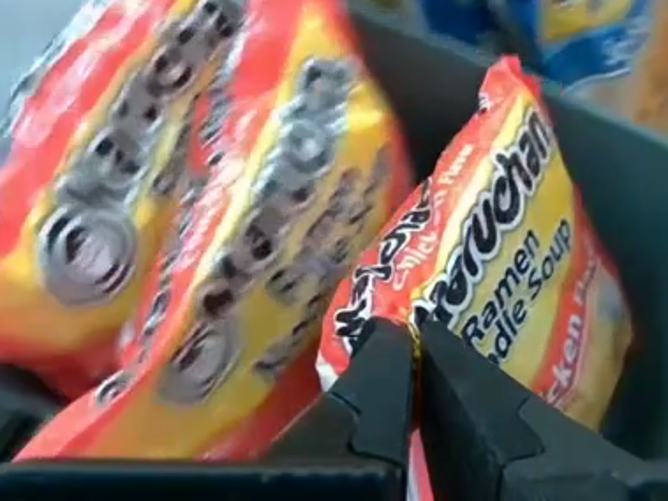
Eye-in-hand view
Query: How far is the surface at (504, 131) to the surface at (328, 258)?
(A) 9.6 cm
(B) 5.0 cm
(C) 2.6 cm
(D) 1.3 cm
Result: (B) 5.0 cm
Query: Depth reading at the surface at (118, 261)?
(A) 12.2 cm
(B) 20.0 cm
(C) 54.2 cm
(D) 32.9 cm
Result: (A) 12.2 cm
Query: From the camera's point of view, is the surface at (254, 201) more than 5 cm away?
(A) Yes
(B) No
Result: (A) Yes
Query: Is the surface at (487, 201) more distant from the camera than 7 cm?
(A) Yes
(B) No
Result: (A) Yes
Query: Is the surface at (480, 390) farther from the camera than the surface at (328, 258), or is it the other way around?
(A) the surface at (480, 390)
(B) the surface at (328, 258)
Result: (B) the surface at (328, 258)
